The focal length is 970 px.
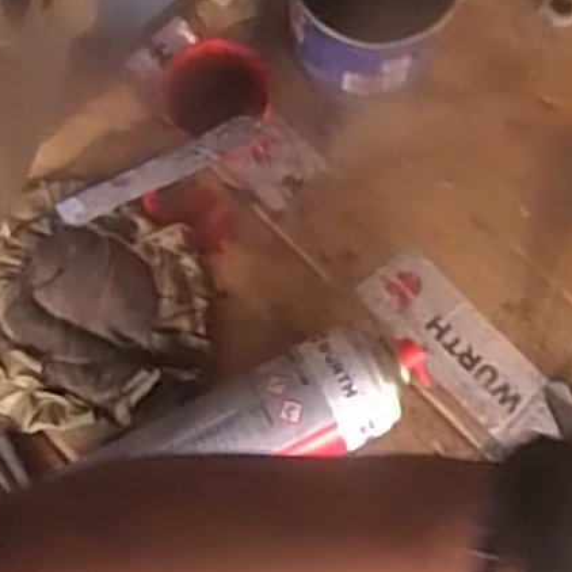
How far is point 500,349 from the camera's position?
600 millimetres

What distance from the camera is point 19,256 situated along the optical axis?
0.592m

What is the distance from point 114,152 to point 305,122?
0.124m

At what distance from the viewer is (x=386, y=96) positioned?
61.8cm

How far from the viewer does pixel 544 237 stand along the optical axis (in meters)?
0.606

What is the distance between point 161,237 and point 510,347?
0.223 meters

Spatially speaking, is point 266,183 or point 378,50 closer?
point 378,50

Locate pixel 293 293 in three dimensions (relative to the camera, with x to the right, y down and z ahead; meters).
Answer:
(0.005, 0.004, 0.604)

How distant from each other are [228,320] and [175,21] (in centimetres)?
19.2

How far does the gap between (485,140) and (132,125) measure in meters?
0.226

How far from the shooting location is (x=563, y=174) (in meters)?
0.614

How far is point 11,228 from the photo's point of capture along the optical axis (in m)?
0.597

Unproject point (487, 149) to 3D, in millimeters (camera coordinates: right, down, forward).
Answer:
(128, -87, 613)

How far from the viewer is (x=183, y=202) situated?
0.606 meters

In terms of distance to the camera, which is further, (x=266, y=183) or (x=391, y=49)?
(x=266, y=183)

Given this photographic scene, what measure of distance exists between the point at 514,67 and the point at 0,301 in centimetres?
35.7

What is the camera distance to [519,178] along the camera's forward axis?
2.005ft

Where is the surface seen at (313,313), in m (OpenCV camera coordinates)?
(0.017, 0.017, 0.604)

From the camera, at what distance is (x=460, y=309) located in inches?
23.72
